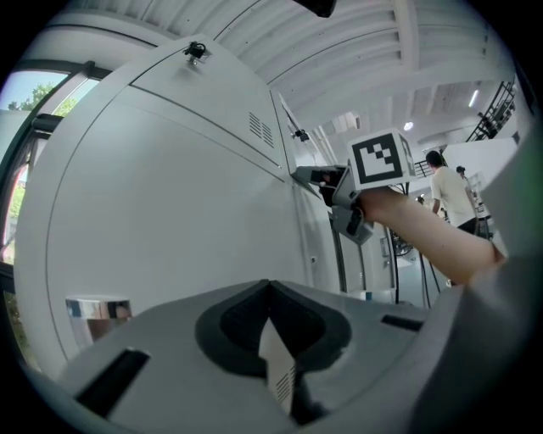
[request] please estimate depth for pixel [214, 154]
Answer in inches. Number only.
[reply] 5.2
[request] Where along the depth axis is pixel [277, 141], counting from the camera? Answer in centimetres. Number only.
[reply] 26.6
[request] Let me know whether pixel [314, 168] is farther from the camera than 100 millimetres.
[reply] Yes
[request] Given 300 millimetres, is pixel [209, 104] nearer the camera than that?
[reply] Yes
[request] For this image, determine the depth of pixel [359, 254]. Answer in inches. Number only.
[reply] 22.4
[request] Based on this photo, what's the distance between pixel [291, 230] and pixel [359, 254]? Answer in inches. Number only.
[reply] 22.9
